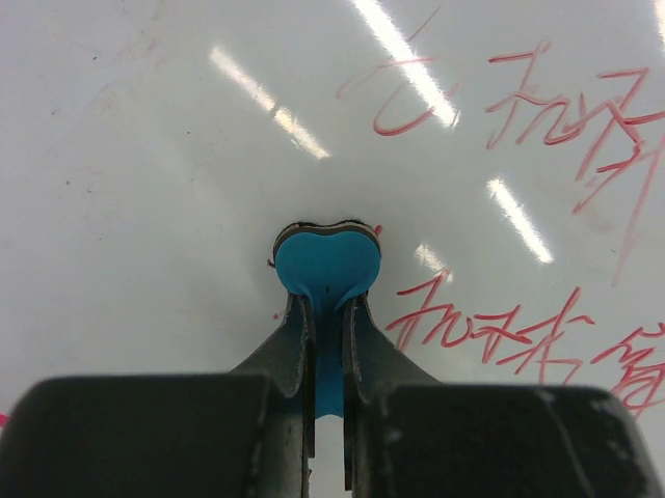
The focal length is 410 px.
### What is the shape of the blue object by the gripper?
Like a bone, with a rounded, lobed end

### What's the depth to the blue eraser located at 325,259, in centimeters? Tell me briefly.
Roughly 12.7 cm.

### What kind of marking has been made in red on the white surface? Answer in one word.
Handwriting

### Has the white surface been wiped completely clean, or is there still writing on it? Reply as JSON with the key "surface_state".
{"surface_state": "still has writing on it"}

